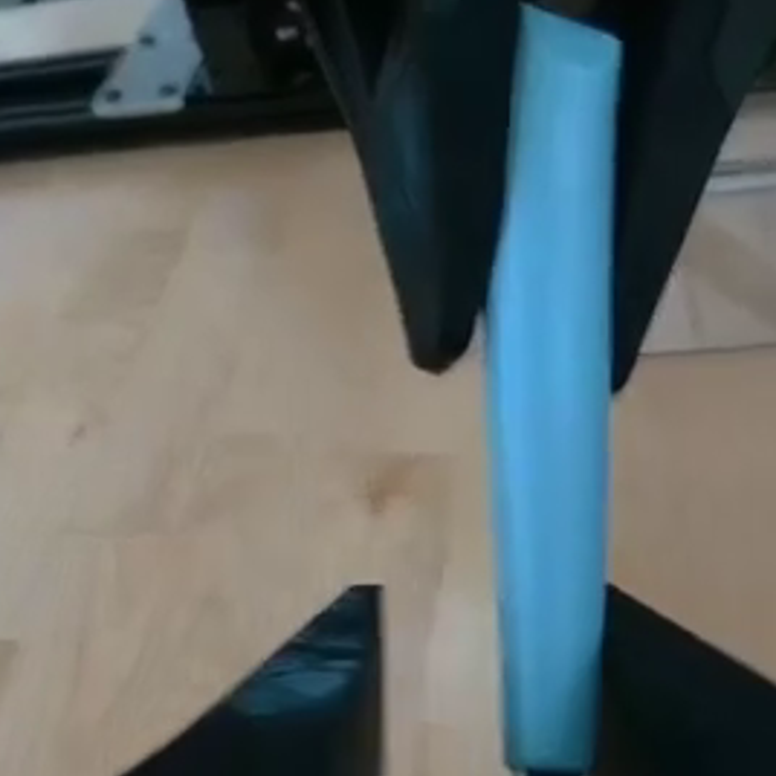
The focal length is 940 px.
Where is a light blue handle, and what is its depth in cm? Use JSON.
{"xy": [560, 377], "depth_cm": 10.0}
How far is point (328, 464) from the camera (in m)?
0.338
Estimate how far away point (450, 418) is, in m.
0.339
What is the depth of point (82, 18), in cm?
59.9
